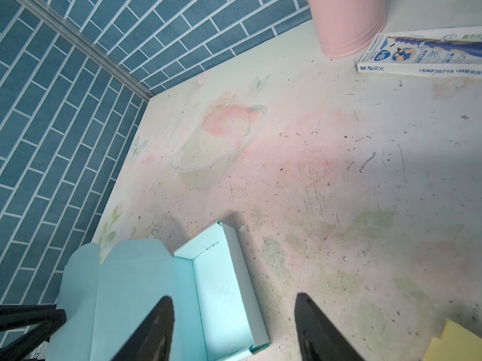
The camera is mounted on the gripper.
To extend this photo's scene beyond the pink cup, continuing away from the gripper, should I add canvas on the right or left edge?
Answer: right
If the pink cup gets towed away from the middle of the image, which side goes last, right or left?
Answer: left
